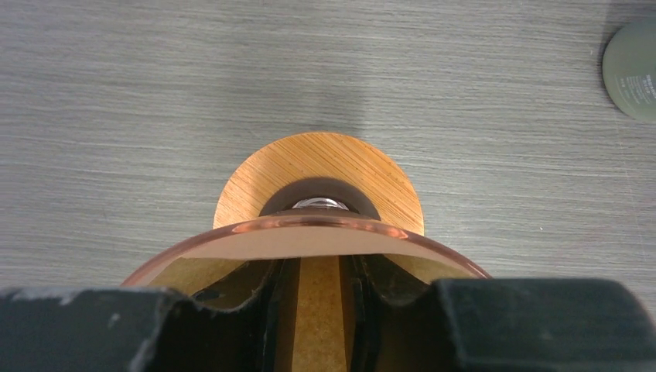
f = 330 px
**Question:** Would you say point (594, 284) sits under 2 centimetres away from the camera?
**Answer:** no

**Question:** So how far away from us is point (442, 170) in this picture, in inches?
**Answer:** 11.8 inches

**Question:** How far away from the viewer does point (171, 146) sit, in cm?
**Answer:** 29.0 centimetres

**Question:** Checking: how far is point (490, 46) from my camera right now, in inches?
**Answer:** 10.8 inches

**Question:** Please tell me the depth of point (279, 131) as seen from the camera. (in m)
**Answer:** 0.289 metres

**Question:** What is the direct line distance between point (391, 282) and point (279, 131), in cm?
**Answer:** 22.8 centimetres

